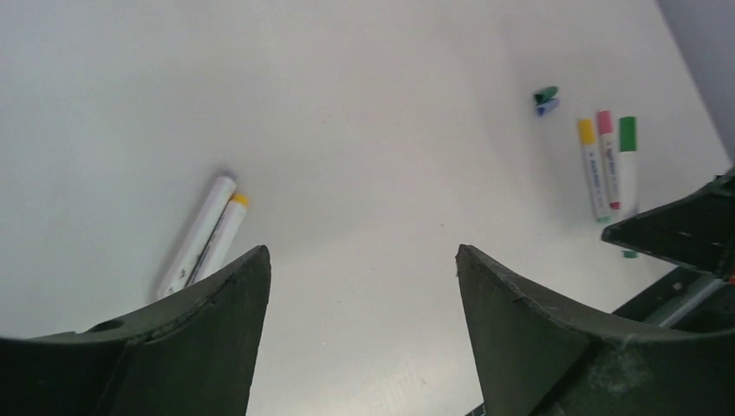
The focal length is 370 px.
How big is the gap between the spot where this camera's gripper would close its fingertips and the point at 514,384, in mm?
73

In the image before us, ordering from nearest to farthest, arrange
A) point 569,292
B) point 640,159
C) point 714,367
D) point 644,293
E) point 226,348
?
1. point 714,367
2. point 226,348
3. point 569,292
4. point 644,293
5. point 640,159

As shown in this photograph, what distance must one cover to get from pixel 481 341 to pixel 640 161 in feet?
1.579

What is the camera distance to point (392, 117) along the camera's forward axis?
336mm

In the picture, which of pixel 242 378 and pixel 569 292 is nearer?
pixel 242 378

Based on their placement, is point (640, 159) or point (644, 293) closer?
point (644, 293)

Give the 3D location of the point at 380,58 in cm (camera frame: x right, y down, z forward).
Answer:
(1.1, -14.1, 34.6)

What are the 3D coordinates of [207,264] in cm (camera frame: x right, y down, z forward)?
(-10.7, 3.7, 24.6)

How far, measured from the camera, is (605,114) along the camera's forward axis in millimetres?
451

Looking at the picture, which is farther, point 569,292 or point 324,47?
point 569,292

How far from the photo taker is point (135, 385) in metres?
0.061

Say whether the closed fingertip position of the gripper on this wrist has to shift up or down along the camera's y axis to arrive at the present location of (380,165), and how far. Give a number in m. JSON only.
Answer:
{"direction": "up", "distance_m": 0.056}

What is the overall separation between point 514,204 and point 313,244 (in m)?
0.209

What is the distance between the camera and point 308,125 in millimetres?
301

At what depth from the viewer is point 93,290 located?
0.724 feet

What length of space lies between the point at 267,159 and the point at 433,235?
0.152m

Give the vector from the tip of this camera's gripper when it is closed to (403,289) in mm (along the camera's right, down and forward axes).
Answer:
(29, 46, 152)

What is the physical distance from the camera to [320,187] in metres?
0.293

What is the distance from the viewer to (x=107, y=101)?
24.7cm

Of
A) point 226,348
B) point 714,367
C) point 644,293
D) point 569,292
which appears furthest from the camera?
point 644,293

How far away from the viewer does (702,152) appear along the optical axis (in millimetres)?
538

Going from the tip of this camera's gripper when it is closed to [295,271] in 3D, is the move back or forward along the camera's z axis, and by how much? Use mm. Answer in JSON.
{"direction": "forward", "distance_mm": 121}

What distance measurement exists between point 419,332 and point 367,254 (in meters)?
0.075

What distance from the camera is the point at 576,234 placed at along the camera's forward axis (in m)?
0.395

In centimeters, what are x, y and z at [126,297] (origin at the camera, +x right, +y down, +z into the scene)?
(-14.9, 5.4, 22.6)

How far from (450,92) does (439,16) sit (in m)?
0.089

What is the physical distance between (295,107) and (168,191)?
115 mm
